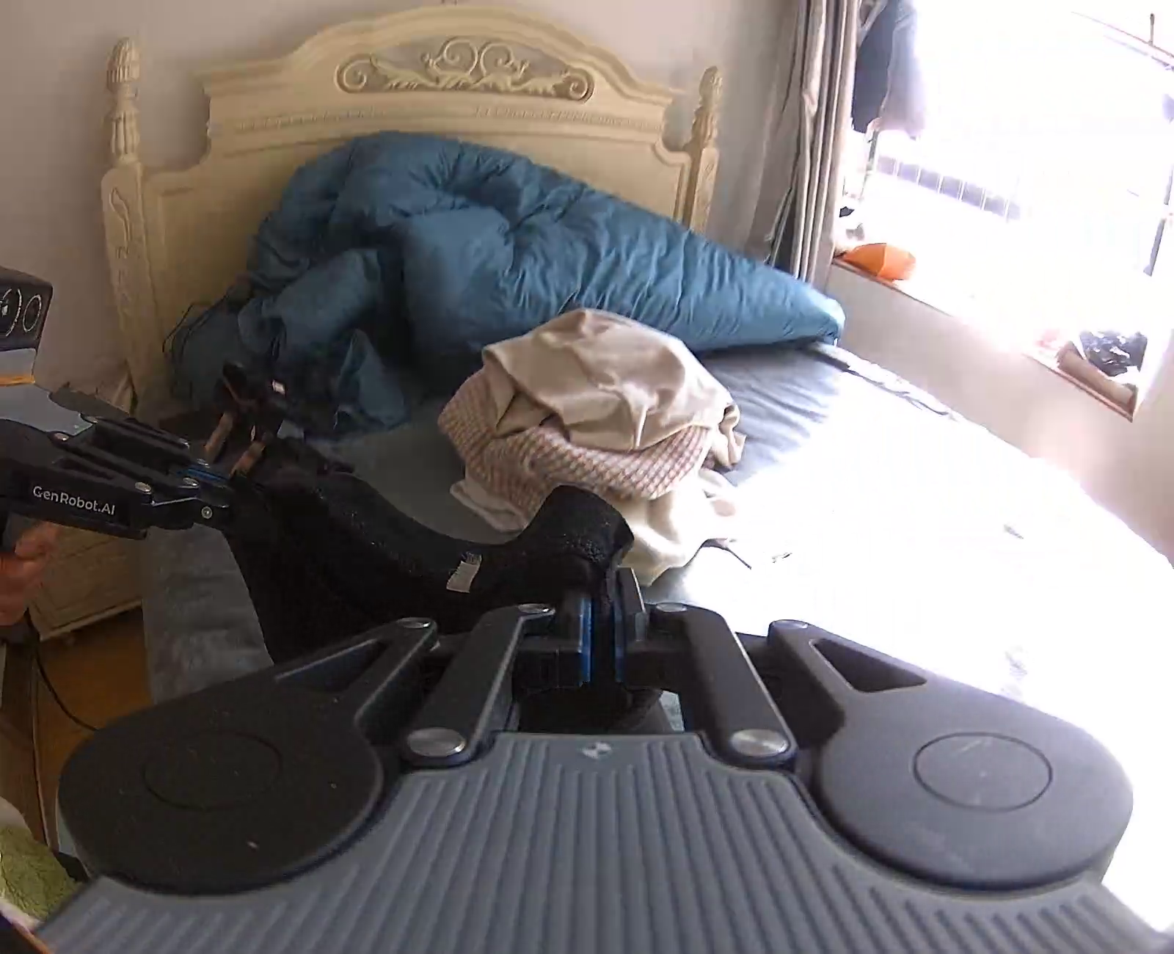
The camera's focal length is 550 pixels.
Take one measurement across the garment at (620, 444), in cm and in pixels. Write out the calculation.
True span ≈ 44.1 cm
Endpoints: (462, 386), (730, 485)
Span in the image = √((730 - 462)² + (485 - 386)²) = 286 px
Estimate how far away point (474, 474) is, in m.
0.79
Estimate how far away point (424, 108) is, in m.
1.09
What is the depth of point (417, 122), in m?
1.10
